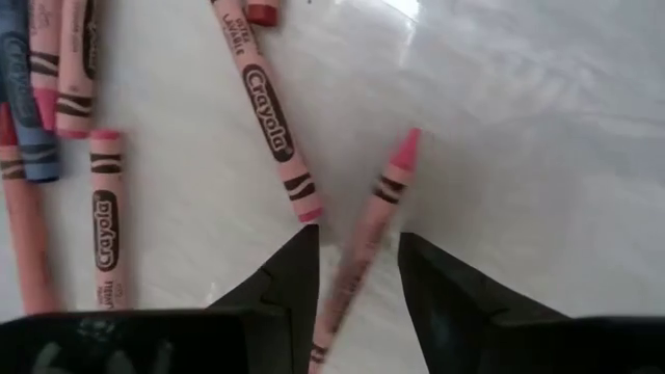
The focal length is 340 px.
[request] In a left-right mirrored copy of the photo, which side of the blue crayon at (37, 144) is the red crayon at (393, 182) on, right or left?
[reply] left
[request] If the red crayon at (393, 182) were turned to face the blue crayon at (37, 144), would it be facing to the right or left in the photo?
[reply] left
